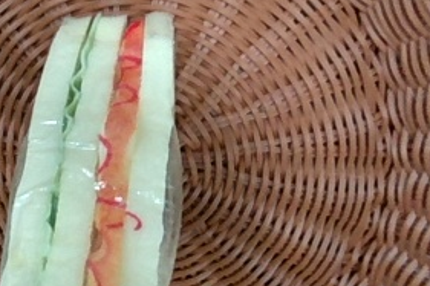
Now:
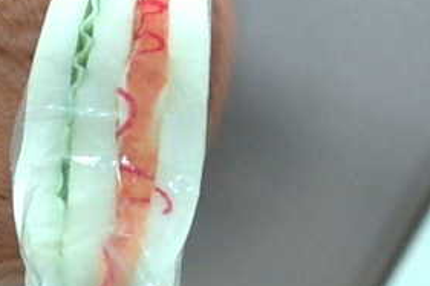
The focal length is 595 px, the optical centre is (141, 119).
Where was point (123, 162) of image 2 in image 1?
moved
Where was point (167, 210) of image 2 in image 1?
moved
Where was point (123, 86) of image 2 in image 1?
moved
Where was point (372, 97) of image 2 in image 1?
out of view
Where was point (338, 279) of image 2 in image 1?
out of view
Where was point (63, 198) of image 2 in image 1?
moved
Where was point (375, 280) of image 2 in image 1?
out of view
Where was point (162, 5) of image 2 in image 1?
moved
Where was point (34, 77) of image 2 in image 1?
moved
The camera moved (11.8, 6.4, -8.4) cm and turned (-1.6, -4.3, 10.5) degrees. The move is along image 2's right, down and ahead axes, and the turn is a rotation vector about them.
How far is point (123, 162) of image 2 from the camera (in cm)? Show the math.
In image 1: it moved, so can't triangulate
Estimated depth ≈ 14.3 cm
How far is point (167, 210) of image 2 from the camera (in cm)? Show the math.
In image 1: it moved, so can't triangulate
Estimated depth ≈ 13.9 cm
